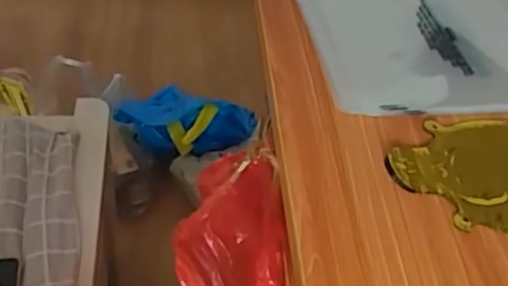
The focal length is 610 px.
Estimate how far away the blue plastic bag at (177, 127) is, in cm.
132.4
